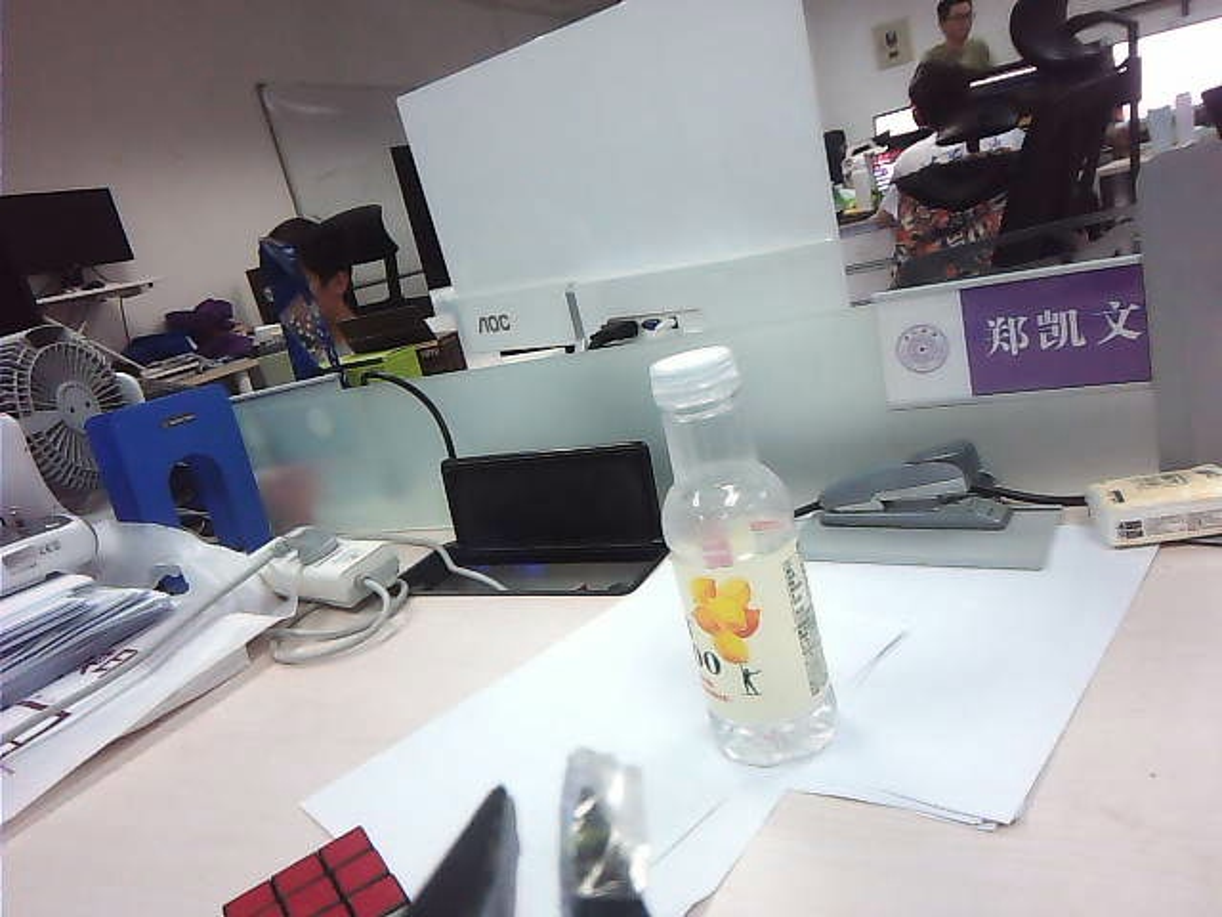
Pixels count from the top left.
1. Which of the bottle near (728, 511) or the stapler would a ball rolled straight from the camera at constant speed hit first, if aimed at each in turn?
Options: the bottle | the stapler
the bottle
2. Which edge of the image, left or right, should be trimmed inward to remove the white power strip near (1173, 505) while keeping the stapler?
Options: right | left
right
3. With left and right reversed by mistake, which of the stapler or the white power strip would be picked as 'the one on the right'?
Options: the stapler | the white power strip
the stapler
4. Switching sharp focus from the bottle near (728, 511) to the stapler, should the focus distance move farther or nearer?
Options: nearer | farther
farther
